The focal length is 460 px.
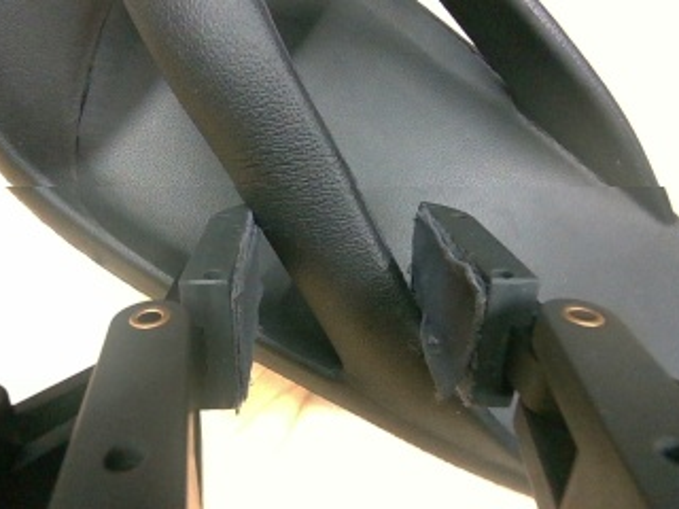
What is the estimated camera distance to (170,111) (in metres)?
0.121

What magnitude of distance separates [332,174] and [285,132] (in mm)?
12

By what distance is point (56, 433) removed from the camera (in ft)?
0.198

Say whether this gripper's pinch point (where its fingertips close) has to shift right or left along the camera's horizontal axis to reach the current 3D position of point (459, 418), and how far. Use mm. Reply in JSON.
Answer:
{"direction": "right", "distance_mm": 28}

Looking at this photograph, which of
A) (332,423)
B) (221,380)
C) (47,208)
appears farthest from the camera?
(332,423)

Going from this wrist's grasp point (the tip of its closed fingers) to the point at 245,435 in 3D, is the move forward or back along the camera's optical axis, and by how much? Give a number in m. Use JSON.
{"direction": "forward", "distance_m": 0.028}

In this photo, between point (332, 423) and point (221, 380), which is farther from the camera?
point (332, 423)

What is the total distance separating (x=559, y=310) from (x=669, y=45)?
0.168m

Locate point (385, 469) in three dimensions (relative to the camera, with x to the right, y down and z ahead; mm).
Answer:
(14, 66, 143)

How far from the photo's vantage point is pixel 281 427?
0.454 feet

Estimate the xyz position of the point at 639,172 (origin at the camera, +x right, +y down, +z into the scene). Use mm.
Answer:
(100, -27, 161)

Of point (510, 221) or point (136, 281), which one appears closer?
point (136, 281)

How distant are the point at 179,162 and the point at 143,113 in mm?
16

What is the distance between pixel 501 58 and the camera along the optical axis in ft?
0.496

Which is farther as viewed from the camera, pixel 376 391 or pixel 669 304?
pixel 669 304

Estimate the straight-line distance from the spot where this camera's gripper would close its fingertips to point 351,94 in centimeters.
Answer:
6.1

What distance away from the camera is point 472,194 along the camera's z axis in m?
0.152

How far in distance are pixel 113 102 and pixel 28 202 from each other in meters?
0.035

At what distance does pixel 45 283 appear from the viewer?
130mm

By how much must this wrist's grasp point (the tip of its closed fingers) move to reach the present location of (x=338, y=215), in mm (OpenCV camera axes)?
(3, -3, -19)

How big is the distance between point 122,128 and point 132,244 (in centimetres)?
3.5

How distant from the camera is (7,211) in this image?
130 mm

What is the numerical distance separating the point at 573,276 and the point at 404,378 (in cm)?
8.9

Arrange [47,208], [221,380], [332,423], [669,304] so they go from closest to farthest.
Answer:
[221,380]
[47,208]
[332,423]
[669,304]

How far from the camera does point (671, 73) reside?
0.602 ft

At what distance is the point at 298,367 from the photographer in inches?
4.05

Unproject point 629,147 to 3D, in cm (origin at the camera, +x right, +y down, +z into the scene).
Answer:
(9.4, -3.5, 15.6)
